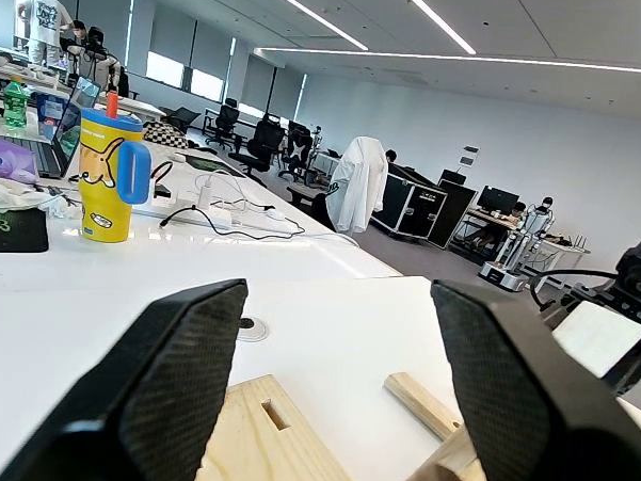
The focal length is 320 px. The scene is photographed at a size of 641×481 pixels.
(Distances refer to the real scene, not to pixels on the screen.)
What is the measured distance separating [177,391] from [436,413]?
397 mm

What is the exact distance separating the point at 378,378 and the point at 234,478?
0.25 m

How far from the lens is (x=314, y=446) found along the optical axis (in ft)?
0.91

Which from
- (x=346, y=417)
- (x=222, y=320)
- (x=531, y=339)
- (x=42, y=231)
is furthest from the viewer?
(x=42, y=231)

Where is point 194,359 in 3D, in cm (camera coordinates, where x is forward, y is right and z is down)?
(6.9, -2.7, 2.6)

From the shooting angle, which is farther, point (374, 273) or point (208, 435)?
point (374, 273)

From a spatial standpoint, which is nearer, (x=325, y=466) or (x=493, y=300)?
(x=493, y=300)

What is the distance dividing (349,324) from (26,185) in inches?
26.16

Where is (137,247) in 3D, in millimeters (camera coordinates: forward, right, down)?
(600, -330, 15)

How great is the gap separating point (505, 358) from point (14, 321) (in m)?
0.47

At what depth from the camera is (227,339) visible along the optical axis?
87 mm

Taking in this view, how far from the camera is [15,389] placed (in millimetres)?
280

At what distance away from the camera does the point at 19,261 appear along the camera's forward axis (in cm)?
46.3

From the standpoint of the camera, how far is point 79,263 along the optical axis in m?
0.50

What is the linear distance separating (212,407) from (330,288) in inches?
23.58

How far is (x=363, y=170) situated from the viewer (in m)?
2.13

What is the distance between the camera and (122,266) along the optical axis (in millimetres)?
529

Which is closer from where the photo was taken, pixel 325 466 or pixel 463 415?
pixel 463 415

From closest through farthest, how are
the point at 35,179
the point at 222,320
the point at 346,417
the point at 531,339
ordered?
1. the point at 531,339
2. the point at 222,320
3. the point at 346,417
4. the point at 35,179

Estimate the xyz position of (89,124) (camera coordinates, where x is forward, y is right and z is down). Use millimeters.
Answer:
(524, -351, -175)

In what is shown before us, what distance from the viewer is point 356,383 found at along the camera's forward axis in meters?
0.41

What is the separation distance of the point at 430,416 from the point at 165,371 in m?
0.40

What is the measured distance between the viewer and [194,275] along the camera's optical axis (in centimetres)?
56.3
